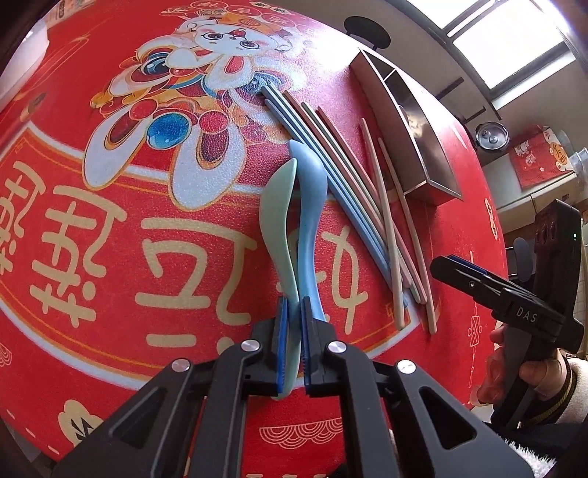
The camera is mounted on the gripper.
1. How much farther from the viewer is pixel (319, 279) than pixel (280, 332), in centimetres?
around 6.5 cm
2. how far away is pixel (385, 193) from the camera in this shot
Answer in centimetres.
around 19.3 cm
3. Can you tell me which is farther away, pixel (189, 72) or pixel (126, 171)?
pixel (189, 72)
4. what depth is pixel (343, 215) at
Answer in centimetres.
around 17.9 cm
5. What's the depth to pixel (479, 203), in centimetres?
around 37.4 cm
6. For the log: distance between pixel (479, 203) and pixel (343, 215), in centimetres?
around 43.4 cm
